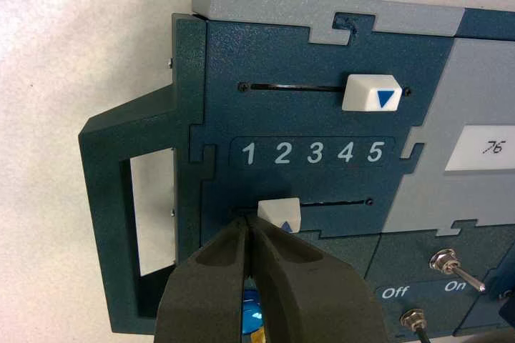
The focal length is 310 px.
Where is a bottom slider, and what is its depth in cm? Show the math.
Location: (279, 213)
Edge pixels: (257, 215), (300, 215)
Size in pixels = 300 - 257 = 43 px
Physical size ≈ 1.9 cm
Depth = focal length * physical size / size in pixels = 310 * 1.9 / 43 = 13.7 cm
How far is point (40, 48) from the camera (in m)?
0.175
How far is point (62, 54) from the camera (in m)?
0.178
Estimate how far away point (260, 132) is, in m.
0.127
